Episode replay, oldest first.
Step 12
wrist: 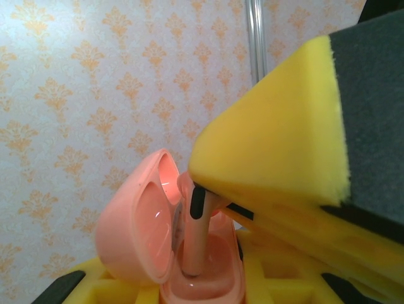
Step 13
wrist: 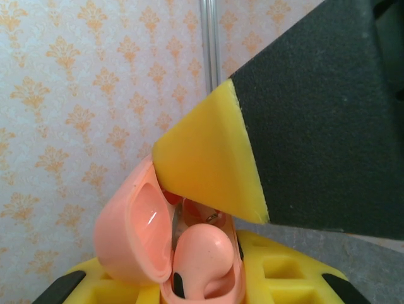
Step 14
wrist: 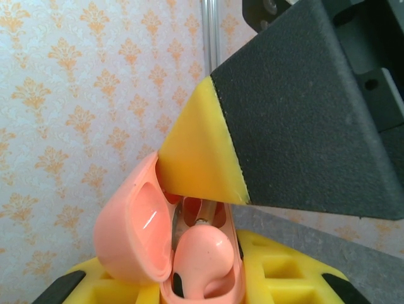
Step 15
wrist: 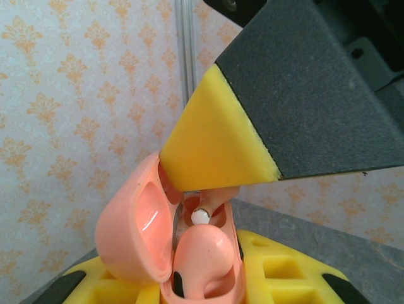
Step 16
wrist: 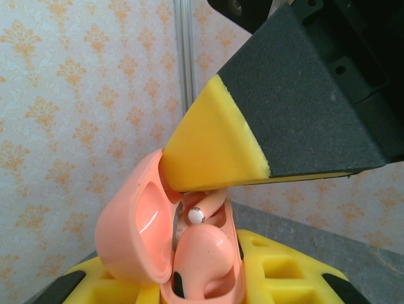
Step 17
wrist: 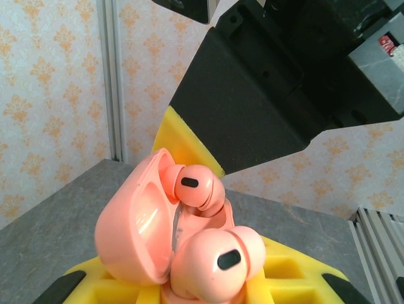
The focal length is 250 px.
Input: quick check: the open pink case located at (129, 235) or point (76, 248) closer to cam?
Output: the open pink case located at (129, 235)
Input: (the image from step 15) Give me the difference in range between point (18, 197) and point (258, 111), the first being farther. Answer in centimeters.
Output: about 38.3 cm
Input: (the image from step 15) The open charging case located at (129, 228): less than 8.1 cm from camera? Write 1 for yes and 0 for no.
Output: 1
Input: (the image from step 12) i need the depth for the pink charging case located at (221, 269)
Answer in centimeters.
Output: about 6.7 cm
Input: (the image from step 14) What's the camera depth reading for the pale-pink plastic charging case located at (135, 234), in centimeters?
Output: about 6.2 cm
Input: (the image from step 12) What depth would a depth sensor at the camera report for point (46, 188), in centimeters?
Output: about 43.7 cm
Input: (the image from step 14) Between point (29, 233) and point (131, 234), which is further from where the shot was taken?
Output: point (29, 233)
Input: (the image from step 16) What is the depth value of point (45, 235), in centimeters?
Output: about 49.3 cm
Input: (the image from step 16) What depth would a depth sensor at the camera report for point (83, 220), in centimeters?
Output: about 56.1 cm
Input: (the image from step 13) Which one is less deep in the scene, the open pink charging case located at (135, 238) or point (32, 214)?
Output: the open pink charging case located at (135, 238)
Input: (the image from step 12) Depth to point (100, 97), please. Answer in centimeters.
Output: about 48.2 cm
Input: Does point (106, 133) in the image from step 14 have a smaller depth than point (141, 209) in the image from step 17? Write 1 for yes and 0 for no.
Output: 0
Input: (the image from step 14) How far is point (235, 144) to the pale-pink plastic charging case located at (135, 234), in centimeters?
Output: about 3.4 cm
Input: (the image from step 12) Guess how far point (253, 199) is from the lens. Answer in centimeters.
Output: about 4.8 cm
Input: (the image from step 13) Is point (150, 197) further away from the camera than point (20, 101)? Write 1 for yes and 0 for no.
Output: 0
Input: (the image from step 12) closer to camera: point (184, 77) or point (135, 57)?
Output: point (135, 57)
